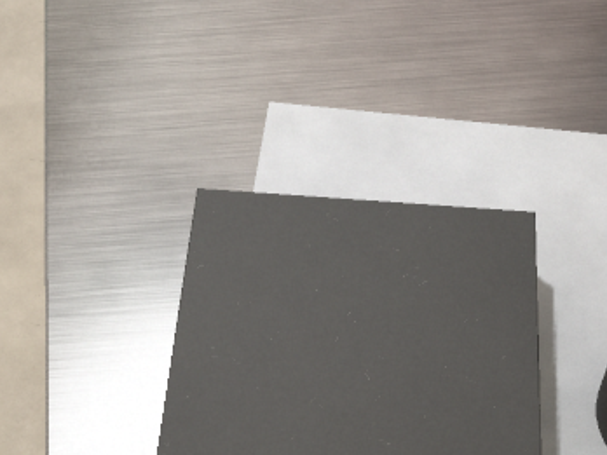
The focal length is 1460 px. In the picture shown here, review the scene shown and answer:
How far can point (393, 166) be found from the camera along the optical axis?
0.769 metres

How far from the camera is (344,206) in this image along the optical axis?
2.284ft

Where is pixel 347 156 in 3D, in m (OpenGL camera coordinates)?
(0.023, 0.038, -0.772)

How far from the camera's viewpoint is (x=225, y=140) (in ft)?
2.555

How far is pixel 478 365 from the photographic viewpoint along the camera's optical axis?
644 mm

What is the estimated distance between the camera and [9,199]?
1.638 meters

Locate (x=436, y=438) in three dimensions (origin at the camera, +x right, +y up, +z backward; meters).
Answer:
(0.056, -0.089, -0.621)

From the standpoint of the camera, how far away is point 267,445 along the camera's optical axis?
617 millimetres

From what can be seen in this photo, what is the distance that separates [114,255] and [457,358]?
0.189 metres

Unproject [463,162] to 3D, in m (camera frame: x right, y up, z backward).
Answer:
(0.084, 0.034, -0.771)

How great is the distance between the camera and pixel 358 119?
2.586ft

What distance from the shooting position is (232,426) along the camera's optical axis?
0.622m

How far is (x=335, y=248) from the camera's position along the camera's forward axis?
2.235 ft
